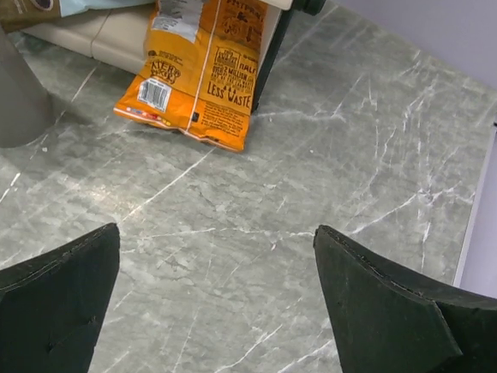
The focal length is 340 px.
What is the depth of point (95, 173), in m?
0.444
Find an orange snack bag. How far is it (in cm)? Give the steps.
Location: (193, 88)
Endpoints: (145, 43), (255, 76)
Size in the image = sqrt((255 - 145)**2 + (76 - 43)**2) = 115 px
Real size ~ 15.0 cm
Depth = focal length * real size / size in the image = 340 * 15.0 / 115 = 44.3 cm
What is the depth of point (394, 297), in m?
0.077
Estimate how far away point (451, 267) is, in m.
0.490
